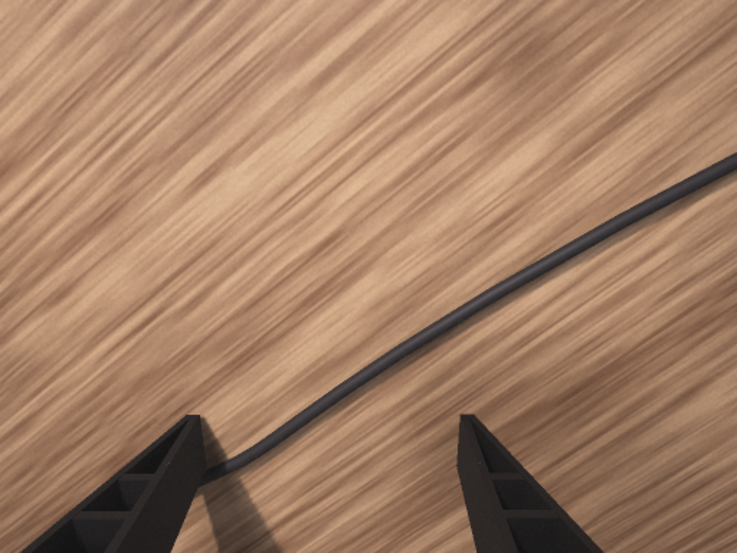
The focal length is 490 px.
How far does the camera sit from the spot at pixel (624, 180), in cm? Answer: About 11.3 centimetres.
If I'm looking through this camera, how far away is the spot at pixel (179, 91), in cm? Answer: About 10.7 centimetres from the camera.
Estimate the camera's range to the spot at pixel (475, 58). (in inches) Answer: Roughly 4.2 inches.
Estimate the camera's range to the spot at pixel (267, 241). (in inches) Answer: 4.6 inches.
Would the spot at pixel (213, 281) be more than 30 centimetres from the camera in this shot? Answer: No
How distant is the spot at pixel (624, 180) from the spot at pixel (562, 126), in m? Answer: I get 0.020 metres.
